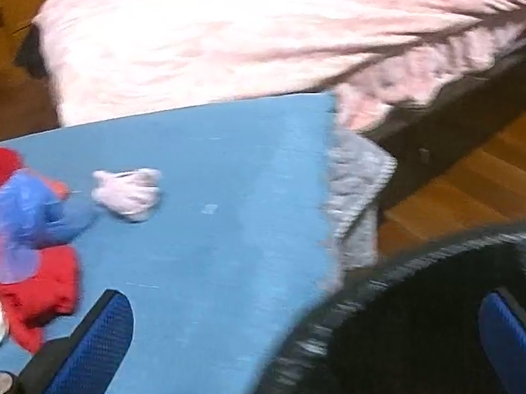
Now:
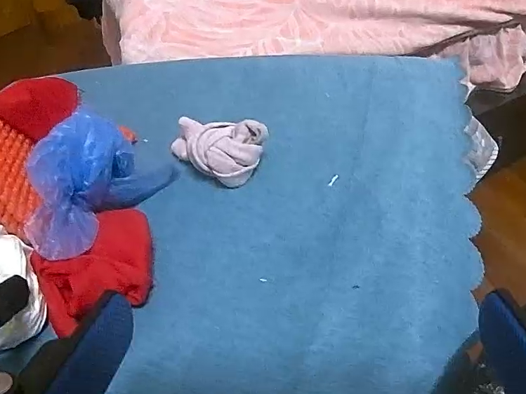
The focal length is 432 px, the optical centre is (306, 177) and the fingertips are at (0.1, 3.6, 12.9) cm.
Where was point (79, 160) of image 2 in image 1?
[19, 210]
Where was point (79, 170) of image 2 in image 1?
[21, 218]
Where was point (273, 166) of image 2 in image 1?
[169, 202]
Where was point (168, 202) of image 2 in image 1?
[91, 237]
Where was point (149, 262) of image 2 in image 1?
[76, 281]
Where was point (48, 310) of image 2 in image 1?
[9, 323]
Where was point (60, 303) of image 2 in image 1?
[15, 316]
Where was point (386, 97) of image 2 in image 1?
[262, 133]
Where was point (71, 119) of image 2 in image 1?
[12, 180]
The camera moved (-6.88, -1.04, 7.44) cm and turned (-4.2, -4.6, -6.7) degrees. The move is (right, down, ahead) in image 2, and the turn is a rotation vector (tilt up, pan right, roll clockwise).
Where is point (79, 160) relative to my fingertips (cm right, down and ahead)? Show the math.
Same point in image 1: (19, 210)
Lens distortion: too large to triangulate
Estimated depth ≈ 21.6 cm
Right of the camera ≈ -12.7 cm
Down from the camera ≈ -0.9 cm
From the fingertips = (right, down, depth) − fingertips = (-12.7, -0.9, 21.6) − (0.1, 3.6, 12.9) = (-12.8, -4.5, 8.7) cm
Between the fingers? no
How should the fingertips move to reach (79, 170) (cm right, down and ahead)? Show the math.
Same point in image 1: (21, 218)
Lens distortion: too large to triangulate
Estimated depth ≈ 21.7 cm
Right of the camera ≈ -12.7 cm
Down from the camera ≈ -0.4 cm
From the fingertips = (right, down, depth) − fingertips = (-12.7, -0.4, 21.7) − (0.1, 3.6, 12.9) = (-12.8, -4.0, 8.8) cm
Between the fingers? no
